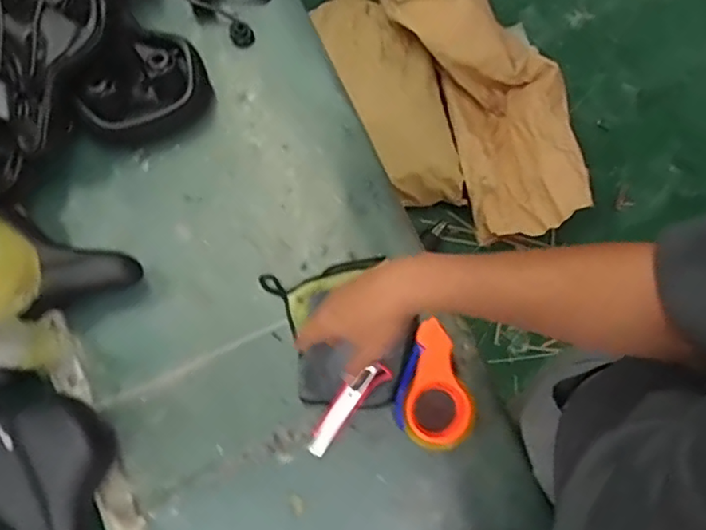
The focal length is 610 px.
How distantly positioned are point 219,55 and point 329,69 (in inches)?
6.84

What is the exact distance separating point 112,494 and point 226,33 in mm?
689

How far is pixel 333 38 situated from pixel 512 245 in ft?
2.39

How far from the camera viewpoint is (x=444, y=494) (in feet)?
2.63

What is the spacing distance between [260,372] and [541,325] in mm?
455

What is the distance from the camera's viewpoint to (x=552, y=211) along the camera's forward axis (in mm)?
1502

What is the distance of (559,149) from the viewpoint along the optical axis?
5.015ft

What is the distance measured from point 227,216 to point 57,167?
10.45 inches

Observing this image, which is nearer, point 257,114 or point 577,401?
point 577,401

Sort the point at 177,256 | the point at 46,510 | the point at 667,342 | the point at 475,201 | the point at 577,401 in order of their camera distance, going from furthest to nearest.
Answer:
the point at 475,201 → the point at 177,256 → the point at 46,510 → the point at 577,401 → the point at 667,342

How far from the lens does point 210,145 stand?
938 millimetres

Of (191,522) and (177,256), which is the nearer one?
(191,522)

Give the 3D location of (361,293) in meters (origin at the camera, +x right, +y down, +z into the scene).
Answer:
(0.008, 0.026, 0.555)

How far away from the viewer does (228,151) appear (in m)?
0.94

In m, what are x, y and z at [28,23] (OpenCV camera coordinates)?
(-0.429, -0.320, 0.843)

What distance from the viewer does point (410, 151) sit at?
162.1cm

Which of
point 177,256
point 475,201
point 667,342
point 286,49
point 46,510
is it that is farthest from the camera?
point 475,201

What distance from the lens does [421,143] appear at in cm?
160.4

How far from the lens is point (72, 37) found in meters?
0.81

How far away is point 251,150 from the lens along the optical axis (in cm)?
93.6

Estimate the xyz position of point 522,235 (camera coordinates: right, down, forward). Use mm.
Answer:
(428, -74, 1513)

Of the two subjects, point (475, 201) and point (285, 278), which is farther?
point (475, 201)

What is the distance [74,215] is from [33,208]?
0.204 feet
